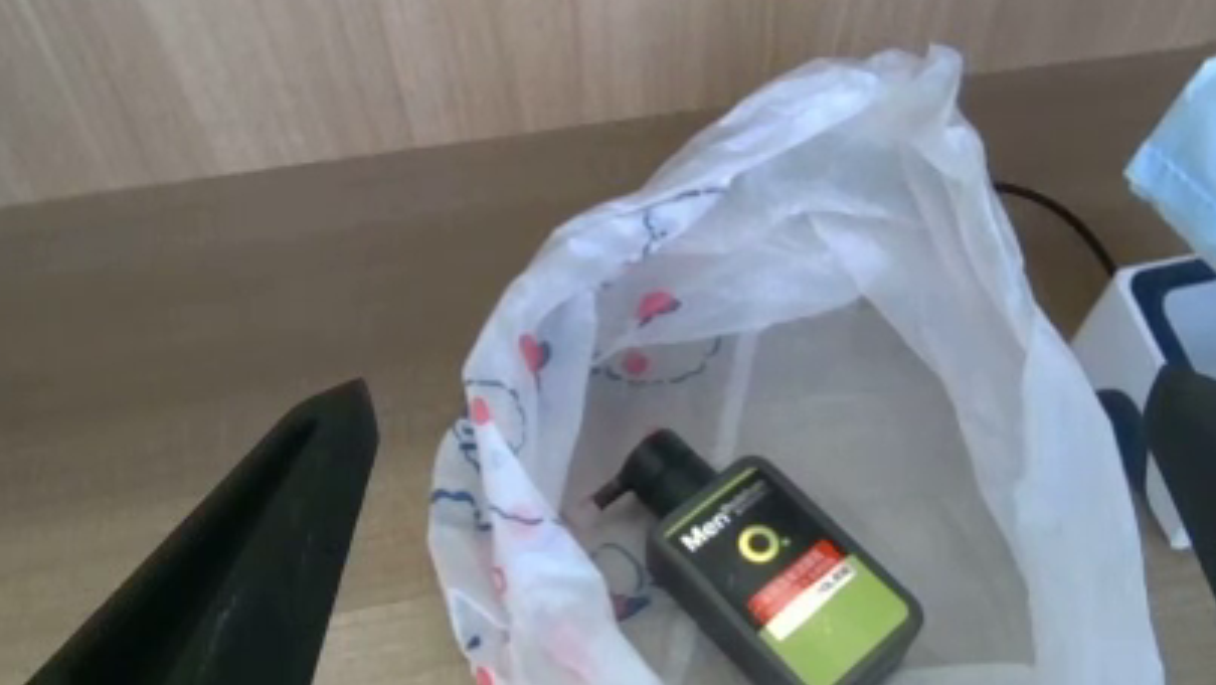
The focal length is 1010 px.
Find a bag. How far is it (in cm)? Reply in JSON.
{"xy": [773, 309], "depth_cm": 46.6}
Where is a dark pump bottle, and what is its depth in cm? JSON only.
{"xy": [767, 571], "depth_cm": 37.0}
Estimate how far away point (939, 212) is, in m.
0.388
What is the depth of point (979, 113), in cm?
55.3
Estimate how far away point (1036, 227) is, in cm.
51.3
